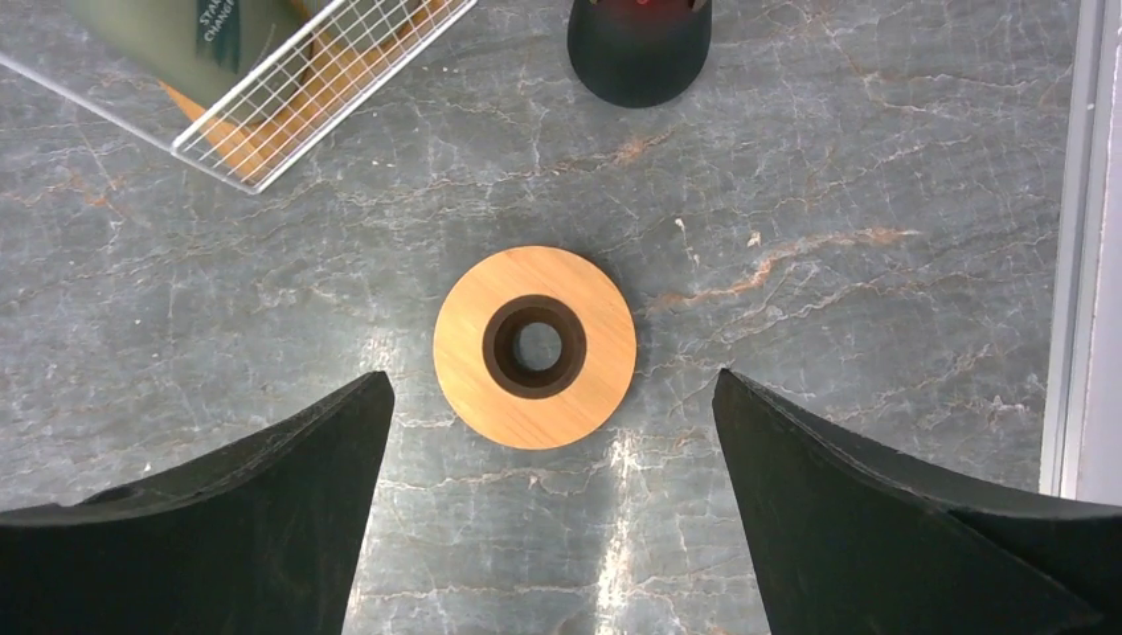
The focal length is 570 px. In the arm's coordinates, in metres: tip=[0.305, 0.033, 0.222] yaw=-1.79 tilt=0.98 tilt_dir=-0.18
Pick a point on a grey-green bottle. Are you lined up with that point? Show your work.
Grey-green bottle: at (200, 40)
Going straight down, the gripper lands at: (574, 379)
Gap right in the picture ≈ -0.185 m
Gap up in the picture ≈ 0.173 m
Picture right, in the arm's axes = (cos(yaw), sin(yaw)) = (cos(-1.79), sin(-1.79)) = (-0.217, -0.976)
Picture up, in the arm's axes = (-sin(yaw), cos(yaw)) = (0.976, -0.217)
Move = gap right * picture right + gap up * picture up = -0.185 * (-0.217, -0.976) + 0.173 * (0.976, -0.217) = (0.209, 0.143) m
Goal = tip + move = (0.305, 0.033) + (0.209, 0.143) = (0.514, 0.176) m
Distance to move = sqrt(0.209^2 + 0.143^2) = 0.253 m
Lined up (within 0.02 m)? 0.253 >= 0.02, so no
